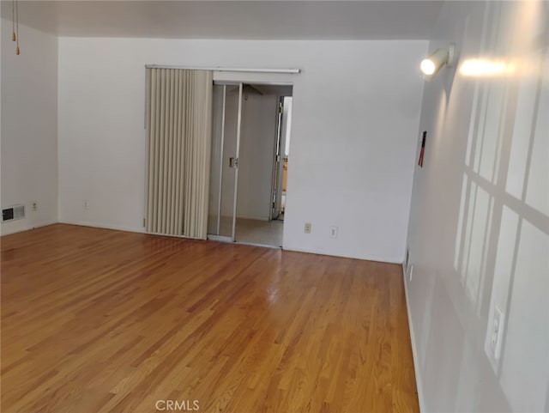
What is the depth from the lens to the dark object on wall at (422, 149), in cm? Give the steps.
Edges: (424, 130), (420, 166)
True size across the line of sight ~ 33.4 cm
Apparent size = sqrt((424 - 420)**2 + (166 - 130)**2) = 36 px
Focal length ~ 390 px
Depth = focal length * true size / apparent size = 390 * 33.4 / 36 = 361.8 cm
